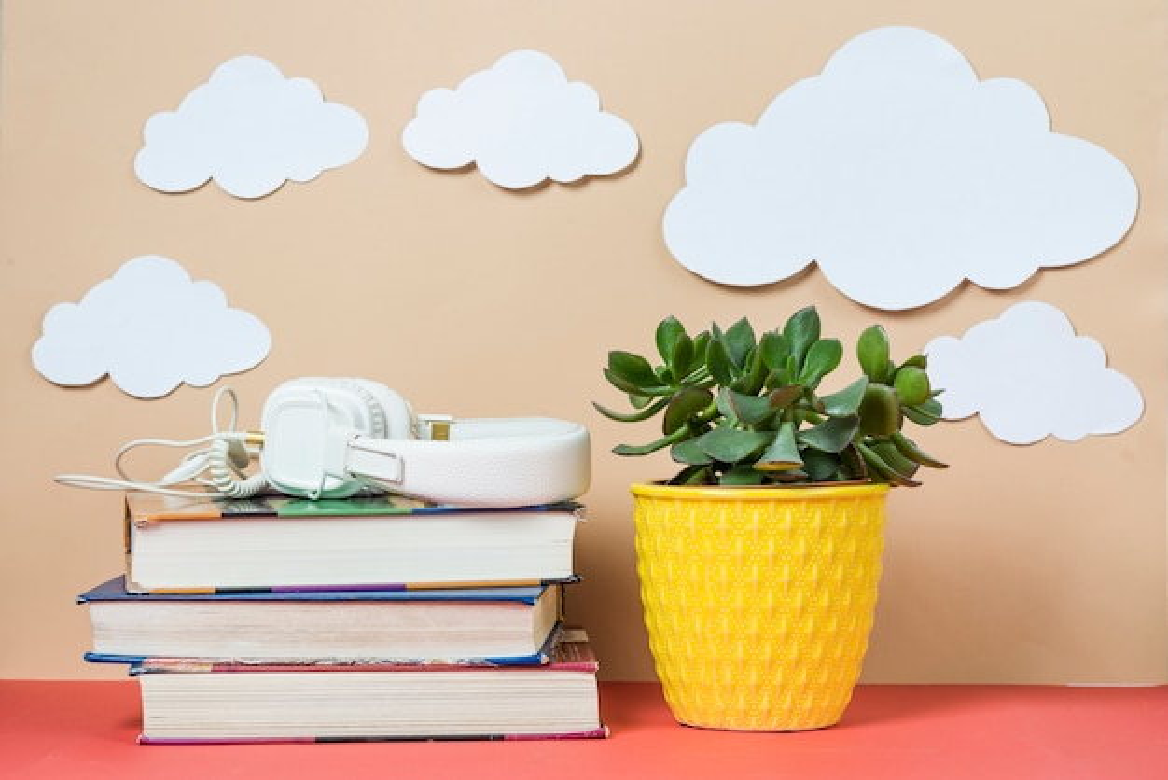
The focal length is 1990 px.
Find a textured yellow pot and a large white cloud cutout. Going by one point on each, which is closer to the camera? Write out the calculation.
Textured yellow pot: pixel (760, 599), depth: about 91.0 cm
Large white cloud cutout: pixel (896, 181), depth: about 109.3 cm
Comparison: 91.0 < 109.3
Answer: textured yellow pot
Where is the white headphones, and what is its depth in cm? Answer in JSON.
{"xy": [381, 452], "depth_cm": 91.2}
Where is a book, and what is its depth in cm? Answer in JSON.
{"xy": [325, 624], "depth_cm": 90.9}
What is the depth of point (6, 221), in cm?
110.2
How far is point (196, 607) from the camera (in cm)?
90.9
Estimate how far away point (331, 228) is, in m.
1.102
